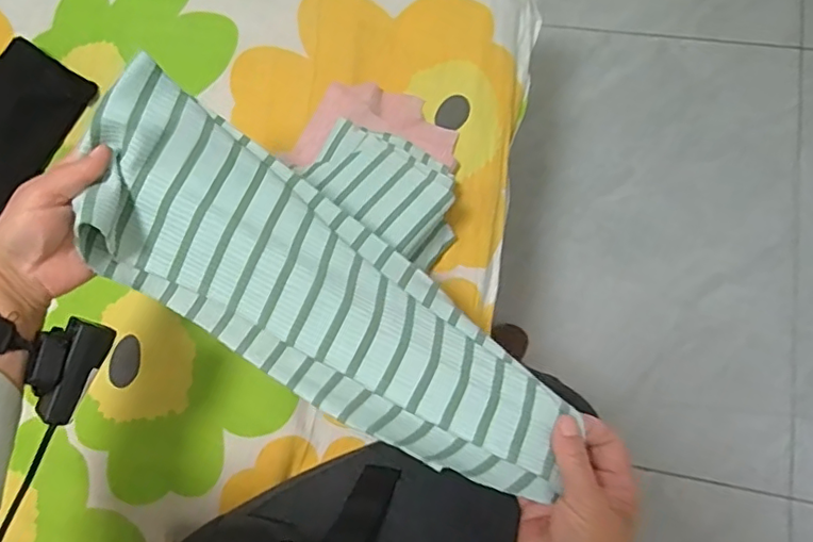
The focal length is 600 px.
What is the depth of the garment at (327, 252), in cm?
44.6
